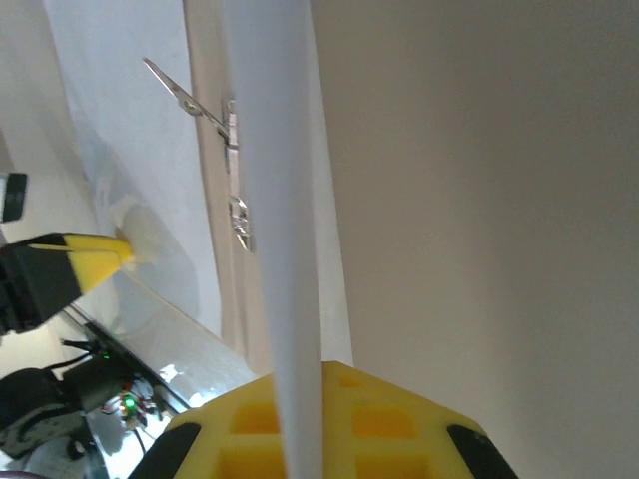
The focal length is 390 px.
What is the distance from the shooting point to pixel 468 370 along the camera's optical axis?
182 millimetres

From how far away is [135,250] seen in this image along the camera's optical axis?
0.389 m

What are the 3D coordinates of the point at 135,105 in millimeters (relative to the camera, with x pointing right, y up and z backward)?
(-140, 103, -298)

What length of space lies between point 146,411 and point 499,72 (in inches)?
22.03

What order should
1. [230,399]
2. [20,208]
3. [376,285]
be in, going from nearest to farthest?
[230,399] < [376,285] < [20,208]

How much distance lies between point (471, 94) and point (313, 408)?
12.5 centimetres

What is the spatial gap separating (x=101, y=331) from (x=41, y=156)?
253mm

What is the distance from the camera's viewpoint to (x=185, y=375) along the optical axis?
1.343ft

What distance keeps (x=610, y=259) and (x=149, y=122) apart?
0.293 m

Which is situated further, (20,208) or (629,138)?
(20,208)

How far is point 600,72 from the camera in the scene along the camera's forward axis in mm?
118

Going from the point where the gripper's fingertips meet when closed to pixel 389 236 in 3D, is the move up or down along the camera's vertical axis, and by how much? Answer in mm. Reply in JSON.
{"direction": "up", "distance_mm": 35}

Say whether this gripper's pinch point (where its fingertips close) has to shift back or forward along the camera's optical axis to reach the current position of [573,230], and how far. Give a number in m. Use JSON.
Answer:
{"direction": "forward", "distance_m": 0.042}

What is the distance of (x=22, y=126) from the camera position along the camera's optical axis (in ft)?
1.647

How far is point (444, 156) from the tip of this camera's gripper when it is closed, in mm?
104

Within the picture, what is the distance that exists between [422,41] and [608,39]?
5.9cm

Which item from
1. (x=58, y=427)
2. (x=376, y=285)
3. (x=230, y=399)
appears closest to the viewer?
(x=230, y=399)

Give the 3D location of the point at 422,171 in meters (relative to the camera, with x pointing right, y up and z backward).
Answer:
(0.044, 0.029, -0.165)

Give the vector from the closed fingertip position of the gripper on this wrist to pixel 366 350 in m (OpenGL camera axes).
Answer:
(0.026, -0.029, -0.127)

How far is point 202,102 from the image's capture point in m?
0.244

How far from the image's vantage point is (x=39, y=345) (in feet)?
2.444

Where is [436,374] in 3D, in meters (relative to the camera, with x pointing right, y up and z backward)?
(0.059, -0.067, -0.195)

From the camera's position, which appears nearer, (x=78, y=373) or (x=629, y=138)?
(x=629, y=138)

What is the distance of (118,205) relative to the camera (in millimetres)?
381

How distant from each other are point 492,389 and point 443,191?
0.307 ft

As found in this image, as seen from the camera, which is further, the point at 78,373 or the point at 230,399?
the point at 78,373

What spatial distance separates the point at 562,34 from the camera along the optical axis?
0.121 m
